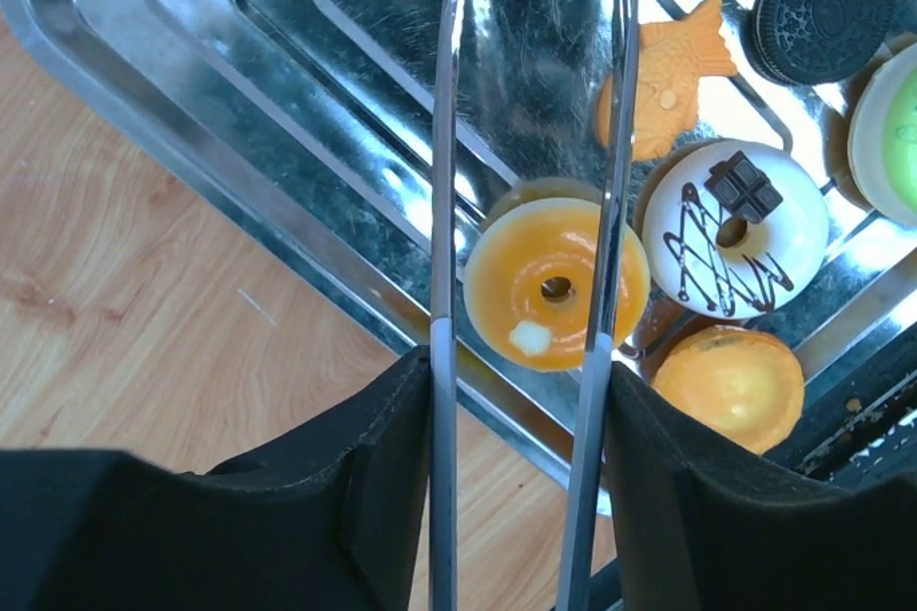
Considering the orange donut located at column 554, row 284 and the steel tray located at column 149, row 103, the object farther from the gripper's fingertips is the steel tray.
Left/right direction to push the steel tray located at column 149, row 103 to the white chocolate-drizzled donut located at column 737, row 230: right.
